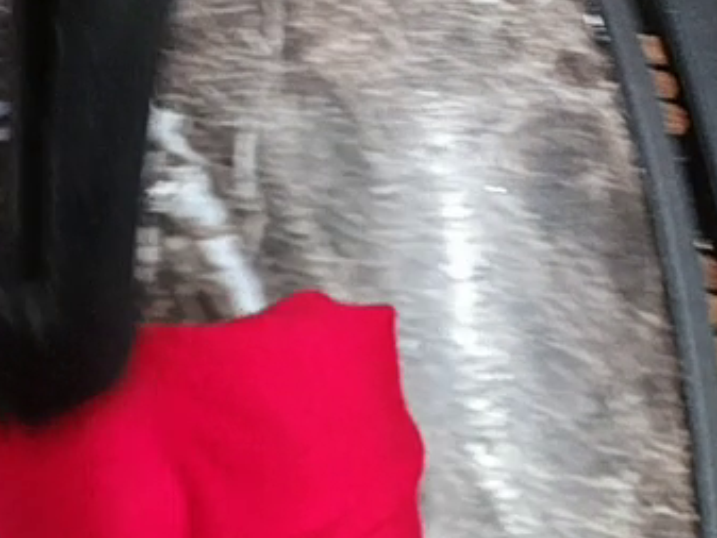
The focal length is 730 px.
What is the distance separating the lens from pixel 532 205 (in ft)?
0.439

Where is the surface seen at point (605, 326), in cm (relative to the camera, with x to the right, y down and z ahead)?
(4.5, 1.0, 12.9)

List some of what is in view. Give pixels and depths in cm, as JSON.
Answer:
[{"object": "underwear", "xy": [222, 534], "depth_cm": 7.7}]

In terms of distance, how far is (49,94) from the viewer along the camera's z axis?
0.064m

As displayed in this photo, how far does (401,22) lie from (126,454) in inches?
3.96

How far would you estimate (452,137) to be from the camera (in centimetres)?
13.5

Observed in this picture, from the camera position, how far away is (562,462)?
122 millimetres

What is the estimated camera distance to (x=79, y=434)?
3.12 inches

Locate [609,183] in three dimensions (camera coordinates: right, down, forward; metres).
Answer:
(0.049, -0.017, 0.137)

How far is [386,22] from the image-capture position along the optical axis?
141 mm

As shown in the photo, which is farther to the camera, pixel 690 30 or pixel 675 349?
pixel 690 30

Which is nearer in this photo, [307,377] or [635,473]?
[307,377]

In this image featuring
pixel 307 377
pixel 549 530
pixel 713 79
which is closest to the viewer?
pixel 307 377

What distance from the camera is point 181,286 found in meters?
0.122

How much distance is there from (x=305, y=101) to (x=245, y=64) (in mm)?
14

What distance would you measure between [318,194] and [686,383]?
0.077 m

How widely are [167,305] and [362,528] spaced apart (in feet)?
0.195

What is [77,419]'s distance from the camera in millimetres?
81
